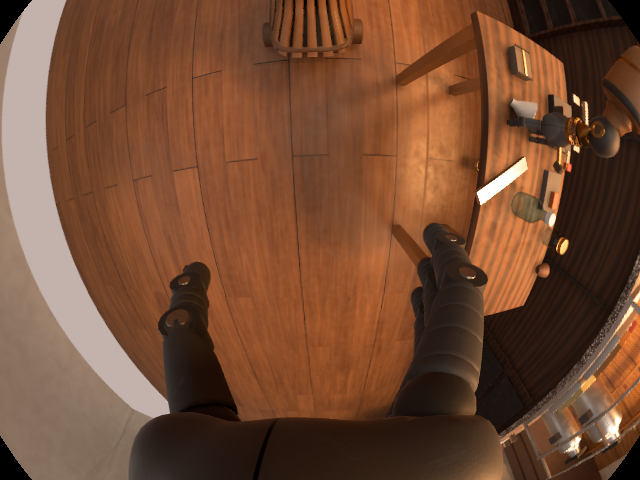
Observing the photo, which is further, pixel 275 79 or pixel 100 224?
pixel 100 224

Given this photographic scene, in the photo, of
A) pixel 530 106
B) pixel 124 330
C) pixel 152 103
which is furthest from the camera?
pixel 124 330

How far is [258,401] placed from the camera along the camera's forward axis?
213.1cm

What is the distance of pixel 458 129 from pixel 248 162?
117.3cm

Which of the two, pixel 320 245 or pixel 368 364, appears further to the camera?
pixel 368 364

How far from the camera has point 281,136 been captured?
3.402 ft

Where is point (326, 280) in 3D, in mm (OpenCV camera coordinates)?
(40, 251, 1387)

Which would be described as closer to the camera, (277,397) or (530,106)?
(530,106)

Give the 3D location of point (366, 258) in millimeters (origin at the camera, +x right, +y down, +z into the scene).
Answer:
(277, 110, 1325)

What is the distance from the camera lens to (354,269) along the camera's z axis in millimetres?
1356

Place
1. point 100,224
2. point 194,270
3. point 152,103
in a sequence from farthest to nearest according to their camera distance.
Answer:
1. point 100,224
2. point 152,103
3. point 194,270

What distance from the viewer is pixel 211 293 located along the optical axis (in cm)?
143.6

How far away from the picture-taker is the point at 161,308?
1.522 meters

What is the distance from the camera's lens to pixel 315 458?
2.1 cm

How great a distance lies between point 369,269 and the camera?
1.358 metres

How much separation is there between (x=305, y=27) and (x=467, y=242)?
3.043 feet

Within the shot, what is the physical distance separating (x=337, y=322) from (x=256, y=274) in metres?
0.666

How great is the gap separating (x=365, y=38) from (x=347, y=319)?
5.727 feet

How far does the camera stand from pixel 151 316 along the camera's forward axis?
61.93 inches

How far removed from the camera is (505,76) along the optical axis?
0.308 m

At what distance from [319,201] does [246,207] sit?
40.2cm

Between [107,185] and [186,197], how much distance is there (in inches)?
30.01

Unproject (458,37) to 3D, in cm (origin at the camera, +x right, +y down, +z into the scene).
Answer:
(39.0, -57.0, 36.4)
